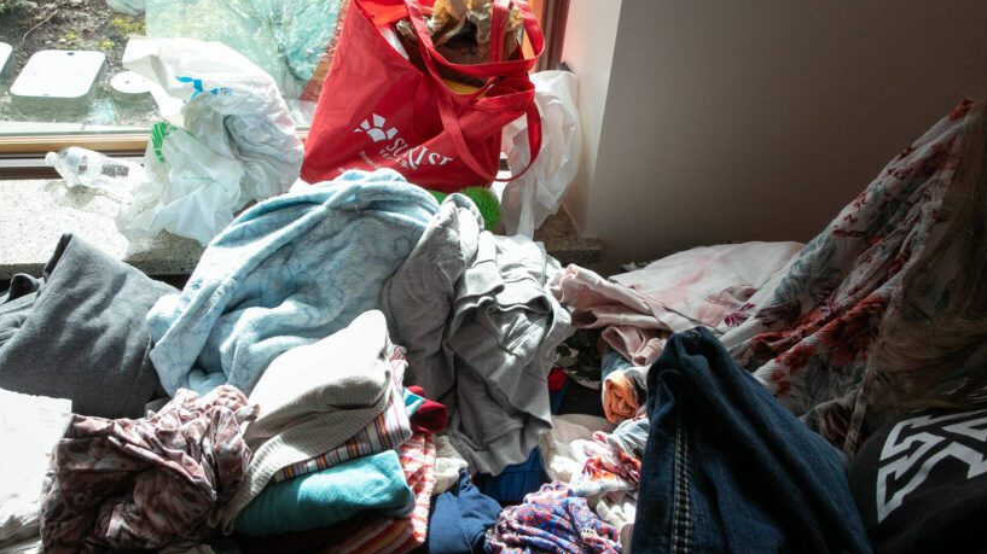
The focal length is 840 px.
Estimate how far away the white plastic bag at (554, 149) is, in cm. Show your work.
Endpoints: (535, 72), (531, 238)
True size ≈ 30.2 cm
Apparent size = √((535 − 531)² + (238 − 72)²) = 166 px
Distance = focal length × true size / apparent size = 840 × 30.2 / 166 = 152.8 cm
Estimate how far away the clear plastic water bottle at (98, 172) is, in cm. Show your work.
Endpoints: (44, 159), (132, 180)
True size ≈ 17.5 cm
Apparent size = √((132 − 44)² + (180 − 159)²) = 90 px
Distance = focal length × true size / apparent size = 840 × 17.5 / 90 = 163.3 cm
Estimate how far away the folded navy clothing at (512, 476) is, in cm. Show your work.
Endpoints: (479, 490), (543, 459)
True size ≈ 10.1 cm
Apparent size = √((543 − 479)² + (490 − 459)²) = 71 px
Distance = focal length × true size / apparent size = 840 × 10.1 / 71 = 119.5 cm
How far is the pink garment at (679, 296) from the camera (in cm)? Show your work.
Endpoints: (559, 280), (802, 248)
True size ≈ 38.6 cm
Apparent size = √((802 − 559)² + (280 − 248)²) = 245 px
Distance = focal length × true size / apparent size = 840 × 38.6 / 245 = 132.3 cm
